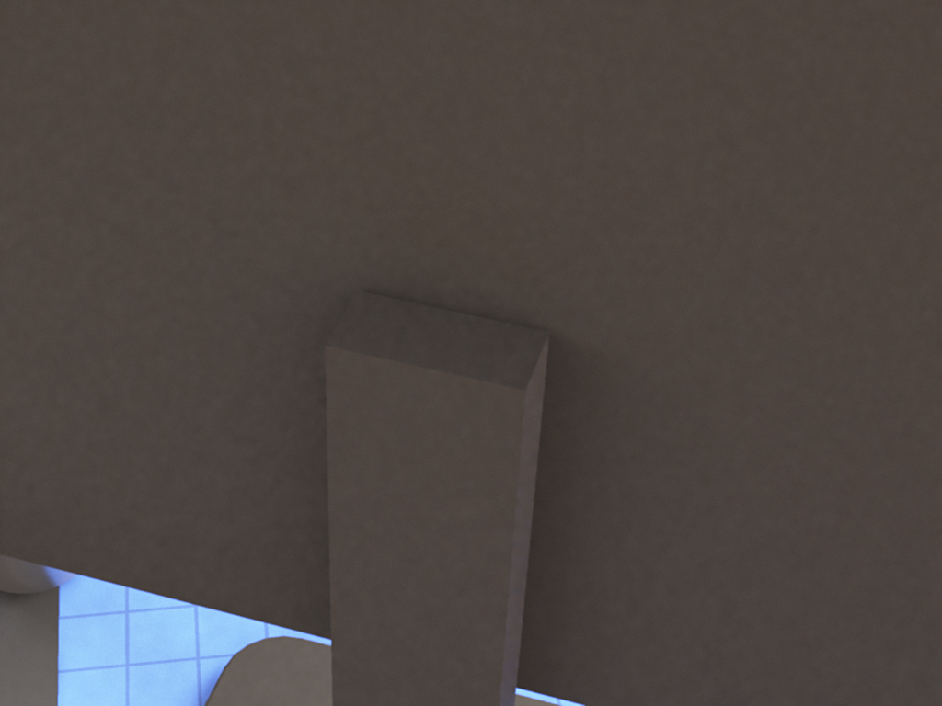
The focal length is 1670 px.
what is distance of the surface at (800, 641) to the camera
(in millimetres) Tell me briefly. Approximately 500 millimetres.
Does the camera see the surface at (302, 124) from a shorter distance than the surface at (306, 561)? Yes.
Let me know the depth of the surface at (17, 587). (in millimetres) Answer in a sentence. It's about 732 millimetres away.
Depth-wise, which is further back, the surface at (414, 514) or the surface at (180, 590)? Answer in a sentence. It's the surface at (180, 590).
